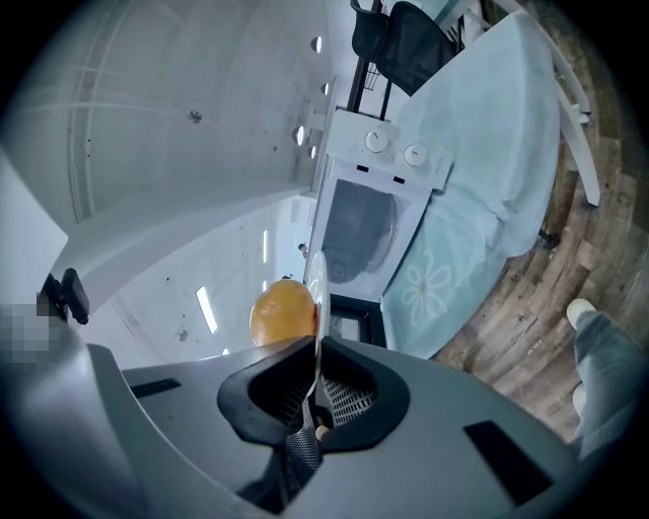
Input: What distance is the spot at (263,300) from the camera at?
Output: 143 mm
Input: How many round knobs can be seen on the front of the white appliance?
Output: Two knobs
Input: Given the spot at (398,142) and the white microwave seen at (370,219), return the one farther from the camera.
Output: the white microwave seen at (370,219)
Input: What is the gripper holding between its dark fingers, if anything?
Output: It is holding a pale, thin plate by its edge.
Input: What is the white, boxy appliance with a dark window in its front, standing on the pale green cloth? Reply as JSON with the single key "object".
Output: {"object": "microwave"}
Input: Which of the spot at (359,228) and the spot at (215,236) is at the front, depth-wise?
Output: the spot at (359,228)
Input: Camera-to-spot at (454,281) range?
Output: 210 mm
